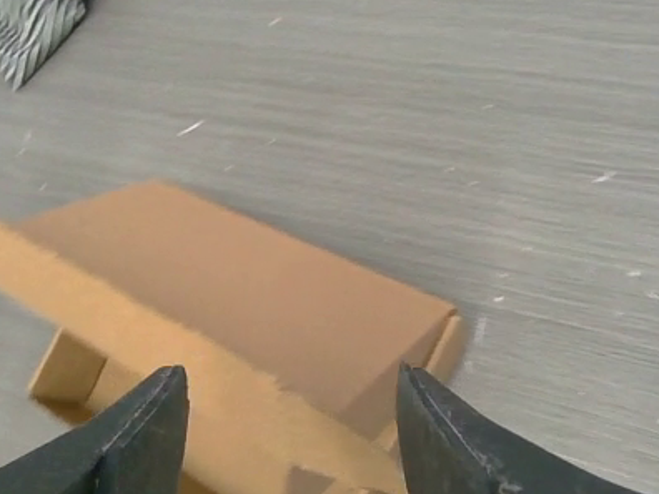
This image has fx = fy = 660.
As seen in the photo, which lies farther from the camera: the point at column 198, row 474 or the point at column 445, row 2? Answer: the point at column 445, row 2
As seen in the photo, which lies farther from the camera: the point at column 158, row 137 or the point at column 621, row 247? Answer: the point at column 158, row 137
Can you tell how far the point at column 272, row 17 is from the camera? Answer: 59.0 cm
How far is the point at column 373, row 7 from me, looking through this camera? Answer: 56.2 cm
Find the distance between the point at column 110, row 183 and the camera. Answer: 58.1 cm
